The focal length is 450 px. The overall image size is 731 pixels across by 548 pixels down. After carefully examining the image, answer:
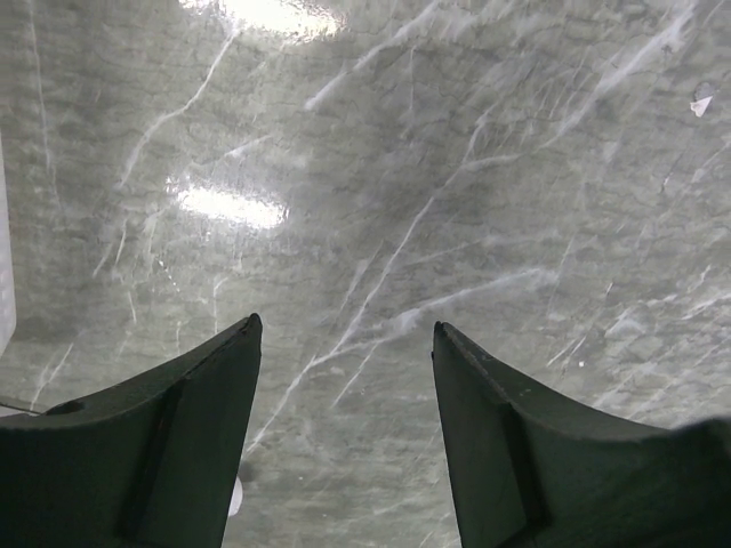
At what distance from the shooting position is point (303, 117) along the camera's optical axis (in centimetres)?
21.5

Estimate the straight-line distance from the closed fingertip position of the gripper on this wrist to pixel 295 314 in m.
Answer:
0.12

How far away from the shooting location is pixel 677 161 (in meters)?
0.23

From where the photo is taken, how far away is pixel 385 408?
29.6 cm

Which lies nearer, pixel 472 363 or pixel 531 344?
pixel 472 363

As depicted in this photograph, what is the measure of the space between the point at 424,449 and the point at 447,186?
18.7 centimetres

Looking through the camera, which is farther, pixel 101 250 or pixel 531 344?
pixel 531 344

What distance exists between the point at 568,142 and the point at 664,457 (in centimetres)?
21.9

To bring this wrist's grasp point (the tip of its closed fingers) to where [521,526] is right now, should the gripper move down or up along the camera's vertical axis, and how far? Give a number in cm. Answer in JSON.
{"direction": "down", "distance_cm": 2.2}

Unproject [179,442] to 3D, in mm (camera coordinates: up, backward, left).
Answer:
(-32, -86, 36)

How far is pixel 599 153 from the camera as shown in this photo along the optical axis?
0.23m

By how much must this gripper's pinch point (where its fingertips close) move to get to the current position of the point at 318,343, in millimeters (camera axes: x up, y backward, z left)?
(-22, -122, 22)

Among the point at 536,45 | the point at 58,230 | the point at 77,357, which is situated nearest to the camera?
the point at 536,45

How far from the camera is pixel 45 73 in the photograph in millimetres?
202

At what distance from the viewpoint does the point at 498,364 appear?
0.336ft

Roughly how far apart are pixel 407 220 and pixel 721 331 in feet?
0.72

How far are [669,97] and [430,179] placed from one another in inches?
4.90

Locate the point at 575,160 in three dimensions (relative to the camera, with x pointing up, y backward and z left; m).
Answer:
(0.061, -0.231, -0.110)

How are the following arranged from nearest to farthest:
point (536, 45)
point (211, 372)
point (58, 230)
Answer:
point (211, 372) → point (536, 45) → point (58, 230)

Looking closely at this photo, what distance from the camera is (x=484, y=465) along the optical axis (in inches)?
3.43

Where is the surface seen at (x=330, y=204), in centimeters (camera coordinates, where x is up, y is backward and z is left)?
(3.8, -23.5, 1.7)

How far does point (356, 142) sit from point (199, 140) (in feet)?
0.25

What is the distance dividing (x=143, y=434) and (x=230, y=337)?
0.169 feet

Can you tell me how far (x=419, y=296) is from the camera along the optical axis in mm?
261

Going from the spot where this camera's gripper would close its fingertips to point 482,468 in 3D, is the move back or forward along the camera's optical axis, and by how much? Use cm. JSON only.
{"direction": "back", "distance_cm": 6.1}

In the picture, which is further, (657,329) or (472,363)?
(657,329)

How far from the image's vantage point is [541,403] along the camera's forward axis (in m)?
0.08
